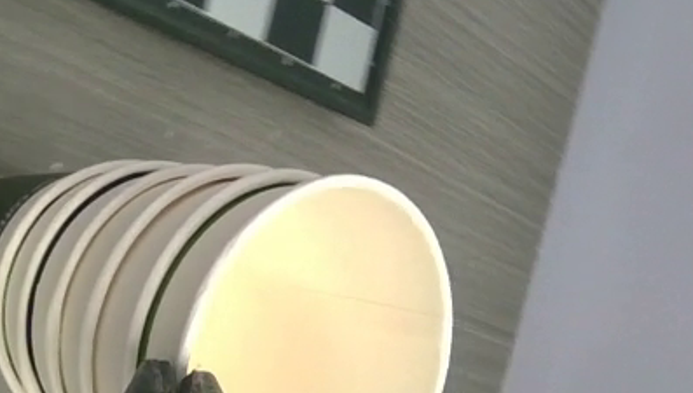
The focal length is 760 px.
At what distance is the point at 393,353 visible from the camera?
202mm

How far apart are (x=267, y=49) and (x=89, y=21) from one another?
0.091 meters

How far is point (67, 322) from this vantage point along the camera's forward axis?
0.172 m

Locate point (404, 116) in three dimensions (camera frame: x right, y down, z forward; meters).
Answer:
(0.033, -0.048, 0.494)

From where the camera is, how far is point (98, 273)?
0.547ft

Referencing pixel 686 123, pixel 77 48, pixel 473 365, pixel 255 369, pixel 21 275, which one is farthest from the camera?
pixel 686 123

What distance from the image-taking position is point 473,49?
538 millimetres

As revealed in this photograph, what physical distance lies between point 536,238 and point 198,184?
0.451 meters

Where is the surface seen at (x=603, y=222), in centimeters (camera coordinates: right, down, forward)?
(18.5, 2.2, 60.7)

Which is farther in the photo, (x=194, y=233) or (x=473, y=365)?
(x=473, y=365)

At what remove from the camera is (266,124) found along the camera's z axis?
1.374 feet

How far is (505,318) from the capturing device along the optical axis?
22.46 inches

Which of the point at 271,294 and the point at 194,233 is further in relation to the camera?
the point at 271,294

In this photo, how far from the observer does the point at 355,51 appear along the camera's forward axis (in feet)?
1.430

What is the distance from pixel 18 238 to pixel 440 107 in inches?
13.99

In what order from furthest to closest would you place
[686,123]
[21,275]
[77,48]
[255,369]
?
[686,123], [77,48], [255,369], [21,275]

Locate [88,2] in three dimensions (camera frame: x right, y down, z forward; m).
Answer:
(-0.120, -0.090, 0.347)

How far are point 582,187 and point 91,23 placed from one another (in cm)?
40.7

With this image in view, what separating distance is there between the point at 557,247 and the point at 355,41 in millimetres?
261

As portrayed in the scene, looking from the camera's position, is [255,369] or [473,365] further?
[473,365]

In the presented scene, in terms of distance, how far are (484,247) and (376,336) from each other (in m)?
0.359

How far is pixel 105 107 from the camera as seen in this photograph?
353 mm

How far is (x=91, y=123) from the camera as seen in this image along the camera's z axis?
34.8cm
